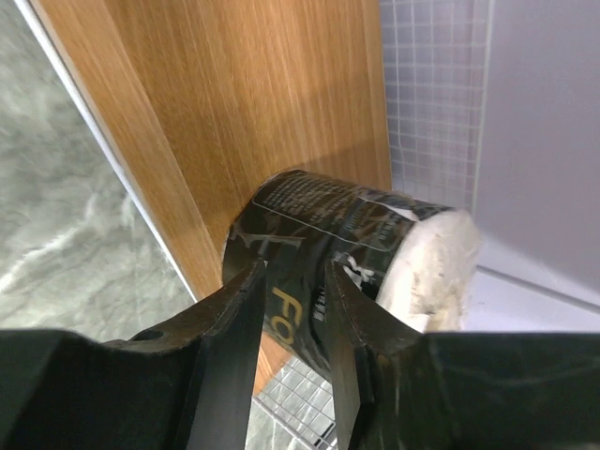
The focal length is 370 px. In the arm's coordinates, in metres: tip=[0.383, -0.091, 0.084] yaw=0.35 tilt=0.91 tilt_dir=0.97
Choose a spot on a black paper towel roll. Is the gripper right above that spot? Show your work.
Black paper towel roll: at (375, 235)
Going straight down, the gripper lands at: (294, 268)
Error right in the image ≈ 0.020 m
Error up in the image ≈ 0.016 m
Image right, in the arm's axes = (cos(yaw), sin(yaw)) = (cos(0.35), sin(0.35)) = (0.939, 0.343)
Image up, in the arm's axes = (-sin(yaw), cos(yaw)) = (-0.343, 0.939)
Move = error right · image right + error up · image up = 0.020 · (0.939, 0.343) + 0.016 · (-0.343, 0.939) = (0.013, 0.022) m
New position = tip + move = (0.383, -0.091) + (0.013, 0.022) = (0.396, -0.069) m
Length of the move = √(0.013² + 0.022²) = 0.026 m
Lined up (within 0.02 m)? 0.026 ≥ 0.02, so no
